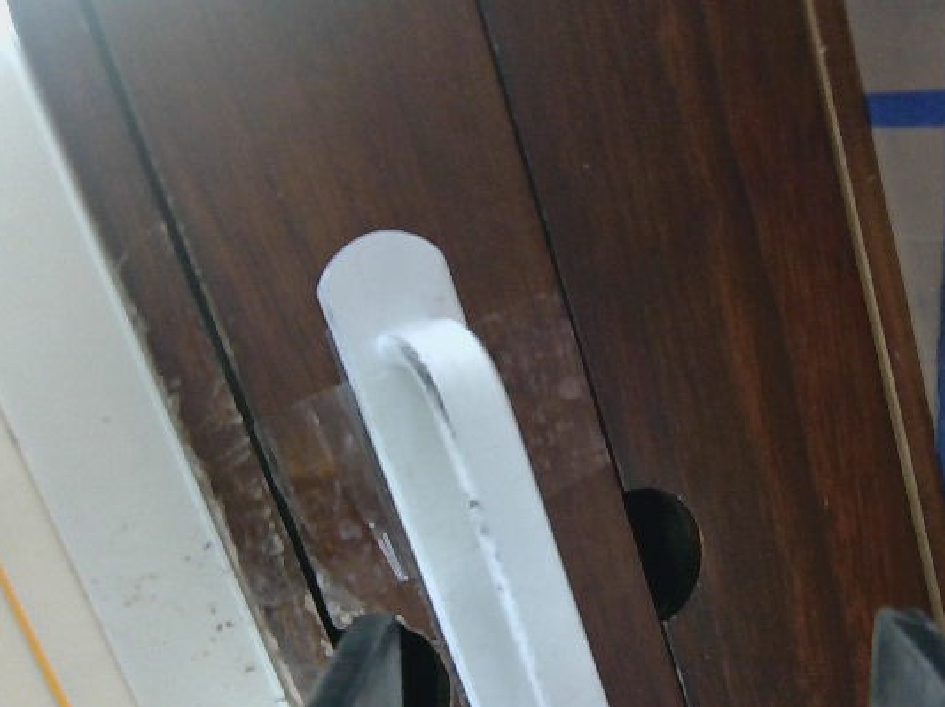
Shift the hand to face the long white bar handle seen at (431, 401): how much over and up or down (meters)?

0.040 m left, then 0.040 m up

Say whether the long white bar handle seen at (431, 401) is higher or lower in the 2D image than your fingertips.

higher

